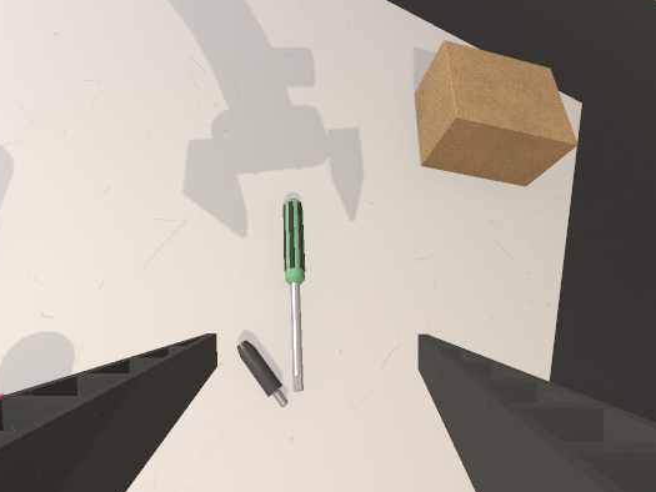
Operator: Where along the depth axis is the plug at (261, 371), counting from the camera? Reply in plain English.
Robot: Approximately 0.23 m.
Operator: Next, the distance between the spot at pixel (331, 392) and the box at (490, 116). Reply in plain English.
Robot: Estimated: 0.27 m.
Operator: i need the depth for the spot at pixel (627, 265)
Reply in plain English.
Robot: Maybe 1.62 m.
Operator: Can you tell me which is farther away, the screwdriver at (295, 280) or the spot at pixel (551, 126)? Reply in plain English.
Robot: The spot at pixel (551, 126), I'd say.
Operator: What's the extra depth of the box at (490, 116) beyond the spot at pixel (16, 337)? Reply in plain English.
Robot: Around 0.10 m deeper.
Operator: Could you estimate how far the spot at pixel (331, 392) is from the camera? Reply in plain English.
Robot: Approximately 0.24 m.
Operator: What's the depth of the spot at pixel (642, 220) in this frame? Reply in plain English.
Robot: 1.79 m.
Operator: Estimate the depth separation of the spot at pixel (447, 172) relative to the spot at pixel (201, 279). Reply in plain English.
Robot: 0.11 m more distance.
